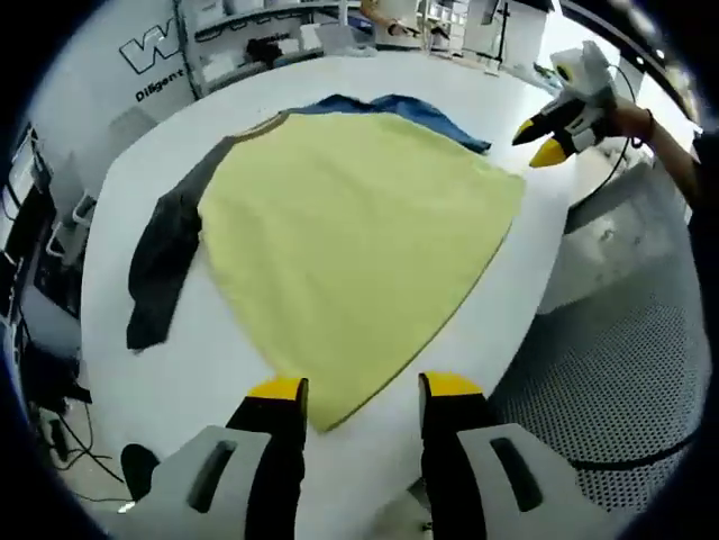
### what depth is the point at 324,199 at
23 cm.

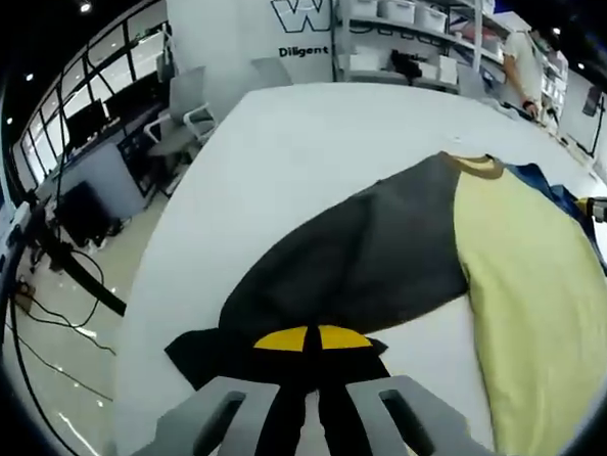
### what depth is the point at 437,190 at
20 cm.

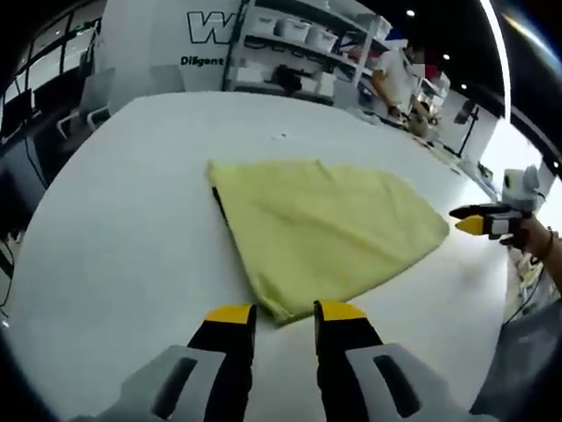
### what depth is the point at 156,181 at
21 cm.

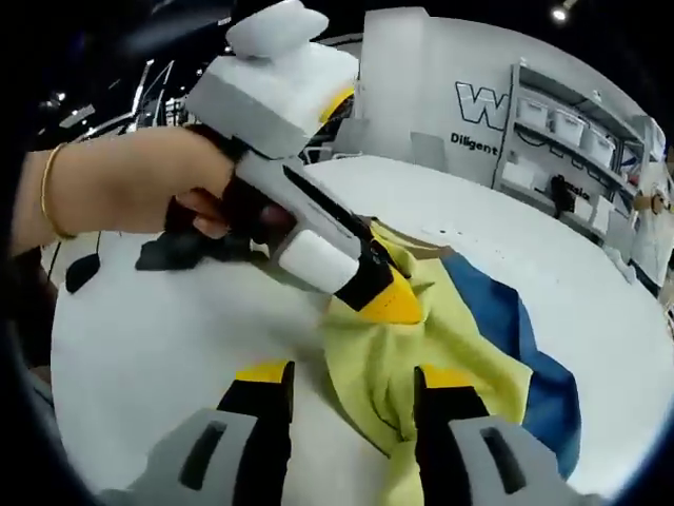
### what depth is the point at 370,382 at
12 cm.

